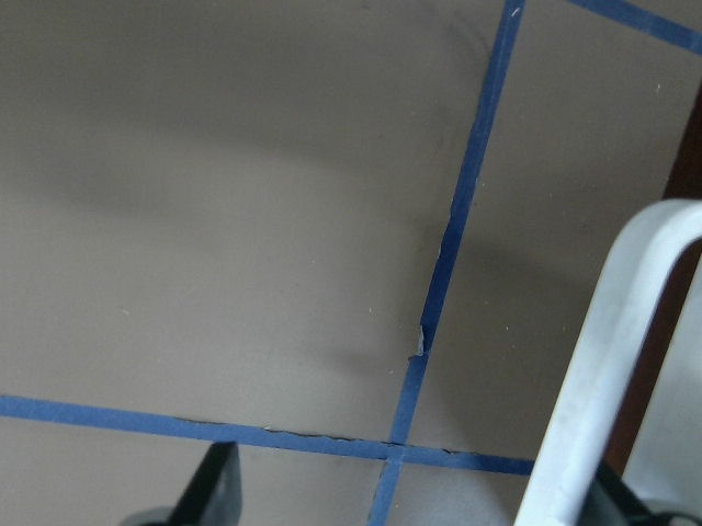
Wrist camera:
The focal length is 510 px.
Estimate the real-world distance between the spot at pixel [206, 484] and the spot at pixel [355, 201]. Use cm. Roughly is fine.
15cm
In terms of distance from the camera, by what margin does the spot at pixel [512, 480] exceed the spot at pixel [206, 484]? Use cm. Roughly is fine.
17cm
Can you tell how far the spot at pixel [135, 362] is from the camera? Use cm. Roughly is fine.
23cm
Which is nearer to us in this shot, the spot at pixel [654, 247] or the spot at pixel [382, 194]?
The spot at pixel [654, 247]
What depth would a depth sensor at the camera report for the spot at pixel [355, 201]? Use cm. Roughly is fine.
24cm
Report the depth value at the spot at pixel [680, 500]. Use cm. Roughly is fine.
20cm
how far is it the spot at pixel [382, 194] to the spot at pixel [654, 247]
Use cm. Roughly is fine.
13cm
